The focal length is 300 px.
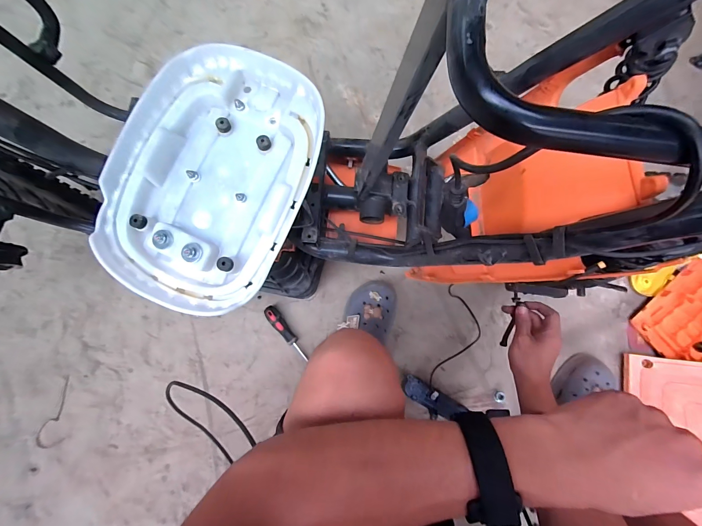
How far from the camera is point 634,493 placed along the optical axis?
19.3 centimetres

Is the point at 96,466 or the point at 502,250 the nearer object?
the point at 502,250

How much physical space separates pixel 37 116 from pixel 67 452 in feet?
2.897

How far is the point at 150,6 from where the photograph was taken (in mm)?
924

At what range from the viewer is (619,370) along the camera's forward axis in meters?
0.682

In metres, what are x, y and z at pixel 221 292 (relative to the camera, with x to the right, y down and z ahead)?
(-0.185, 0.042, 0.427)

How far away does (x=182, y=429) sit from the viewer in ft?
2.190

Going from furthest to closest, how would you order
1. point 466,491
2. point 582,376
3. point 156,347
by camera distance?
1. point 156,347
2. point 582,376
3. point 466,491

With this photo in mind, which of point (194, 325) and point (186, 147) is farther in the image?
point (194, 325)

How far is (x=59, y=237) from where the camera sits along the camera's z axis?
0.740 metres

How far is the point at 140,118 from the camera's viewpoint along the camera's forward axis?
0.432 meters

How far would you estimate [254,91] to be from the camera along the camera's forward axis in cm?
45.6

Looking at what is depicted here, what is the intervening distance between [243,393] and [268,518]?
0.556m

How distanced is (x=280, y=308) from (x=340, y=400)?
0.506 m

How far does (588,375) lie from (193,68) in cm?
92.4

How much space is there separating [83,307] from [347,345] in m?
0.743

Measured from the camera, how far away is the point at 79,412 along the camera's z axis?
66.2cm

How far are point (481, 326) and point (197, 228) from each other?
638 mm

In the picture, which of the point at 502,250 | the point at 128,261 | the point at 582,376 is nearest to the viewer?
the point at 502,250

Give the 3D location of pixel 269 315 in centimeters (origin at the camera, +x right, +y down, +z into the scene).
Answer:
(-18.9, 12.1, 69.6)

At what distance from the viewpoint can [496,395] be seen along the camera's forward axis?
67.5cm

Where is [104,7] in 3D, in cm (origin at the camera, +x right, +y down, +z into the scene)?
(-75.6, -78.4, 91.9)

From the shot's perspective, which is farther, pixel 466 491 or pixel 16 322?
pixel 16 322
